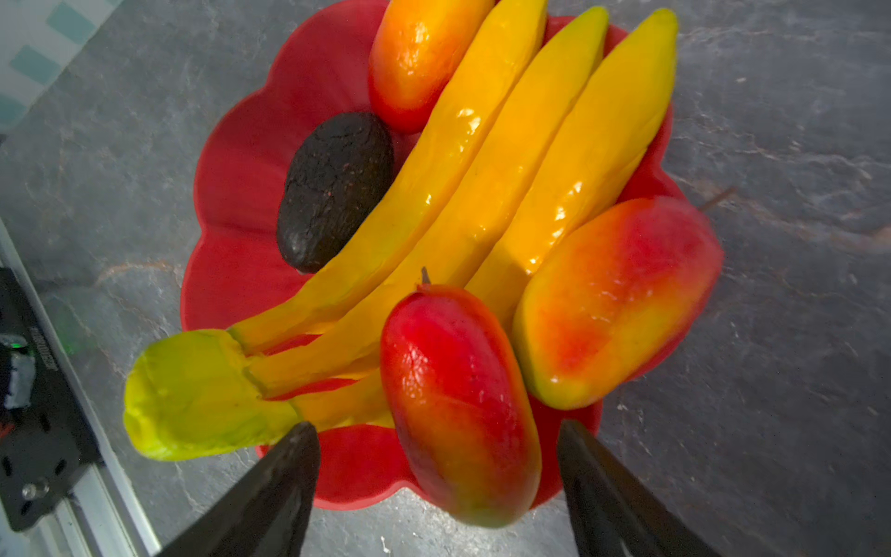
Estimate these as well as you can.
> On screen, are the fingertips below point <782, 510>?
No.
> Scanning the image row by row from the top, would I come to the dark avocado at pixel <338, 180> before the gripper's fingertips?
Yes.
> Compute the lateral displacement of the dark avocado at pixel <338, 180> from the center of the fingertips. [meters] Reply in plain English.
Measured sideways from the fingers, the position of the dark avocado at pixel <338, 180> is 0.051 m left.
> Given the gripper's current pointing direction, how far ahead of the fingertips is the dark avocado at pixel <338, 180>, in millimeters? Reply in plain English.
Only counting the approach direction, the dark avocado at pixel <338, 180> is forward of the fingertip plane by 106 mm.
